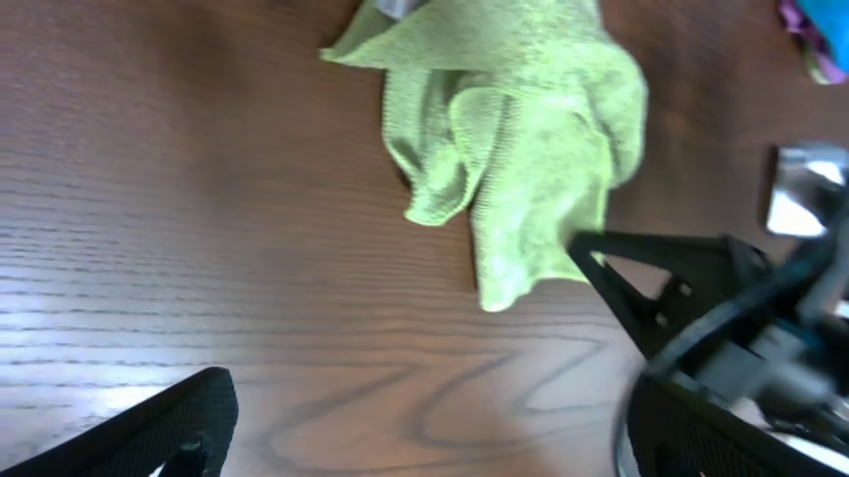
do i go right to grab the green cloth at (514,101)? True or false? true
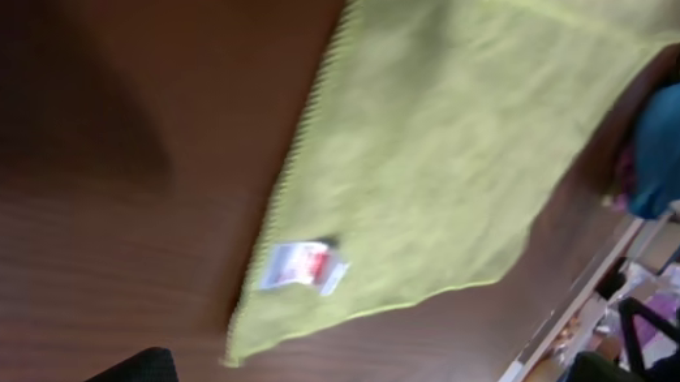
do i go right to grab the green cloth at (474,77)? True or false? true
